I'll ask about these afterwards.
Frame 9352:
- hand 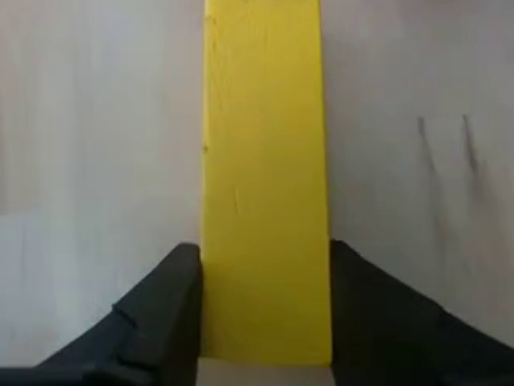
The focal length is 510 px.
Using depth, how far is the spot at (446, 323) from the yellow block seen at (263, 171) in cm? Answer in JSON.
{"answer_cm": 3.8}
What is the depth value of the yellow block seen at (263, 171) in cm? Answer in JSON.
{"answer_cm": 9.1}
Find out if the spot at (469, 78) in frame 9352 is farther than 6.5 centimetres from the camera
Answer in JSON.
{"answer": true}
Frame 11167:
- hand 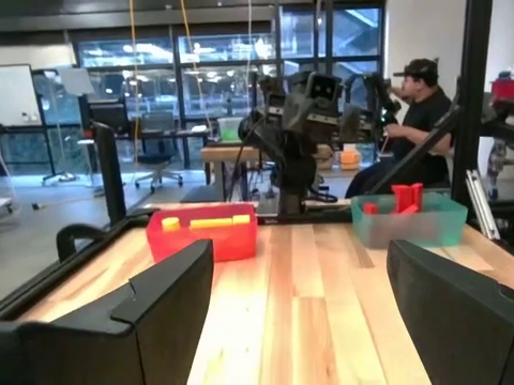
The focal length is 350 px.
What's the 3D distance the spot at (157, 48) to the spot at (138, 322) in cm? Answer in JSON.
{"answer_cm": 405.1}
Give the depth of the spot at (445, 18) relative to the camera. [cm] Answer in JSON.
{"answer_cm": 337.5}
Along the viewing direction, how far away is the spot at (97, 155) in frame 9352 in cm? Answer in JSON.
{"answer_cm": 10.1}
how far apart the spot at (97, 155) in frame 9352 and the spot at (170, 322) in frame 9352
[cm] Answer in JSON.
{"answer_cm": 4.6}
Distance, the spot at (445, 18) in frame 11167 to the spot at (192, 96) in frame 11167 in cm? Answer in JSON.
{"answer_cm": 269.4}
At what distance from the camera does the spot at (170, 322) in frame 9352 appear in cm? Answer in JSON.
{"answer_cm": 6.8}
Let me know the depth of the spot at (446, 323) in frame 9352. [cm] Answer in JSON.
{"answer_cm": 7.2}
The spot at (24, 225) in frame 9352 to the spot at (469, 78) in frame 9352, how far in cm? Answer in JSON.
{"answer_cm": 9.7}
